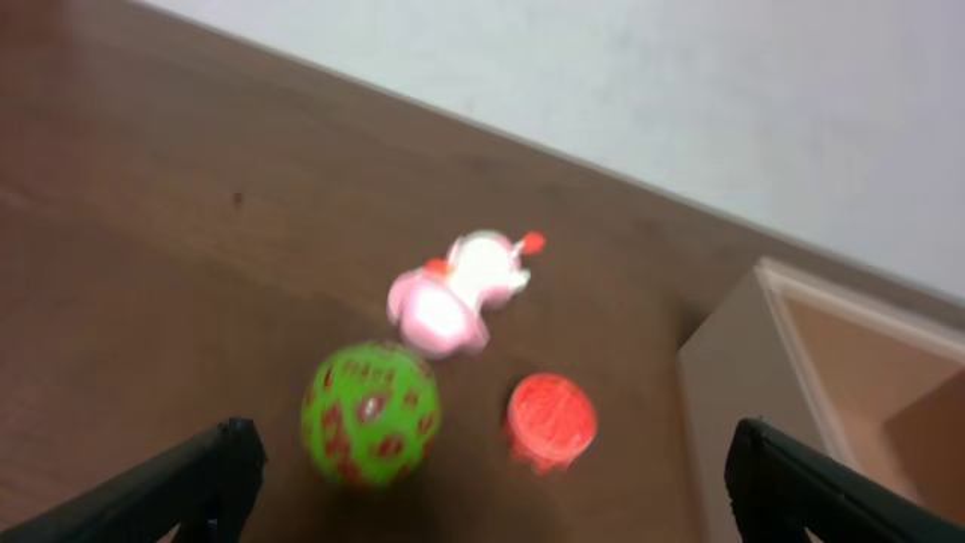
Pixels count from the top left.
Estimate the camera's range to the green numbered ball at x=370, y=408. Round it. It's 21 centimetres away.
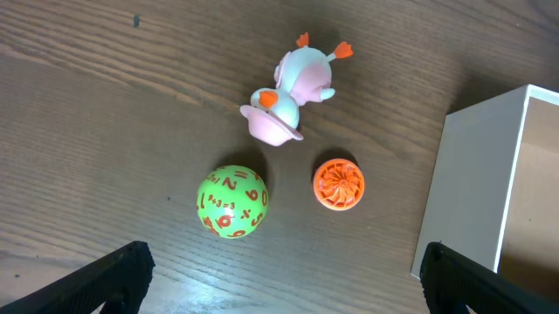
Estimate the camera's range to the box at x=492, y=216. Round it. It's 22 centimetres away.
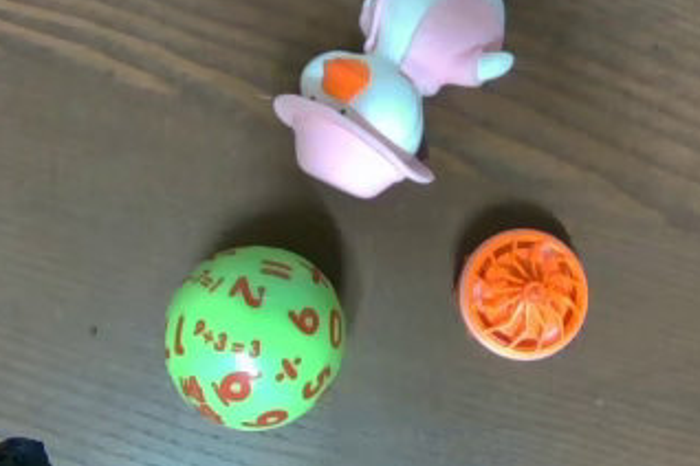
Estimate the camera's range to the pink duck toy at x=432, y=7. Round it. It's 27 centimetres away.
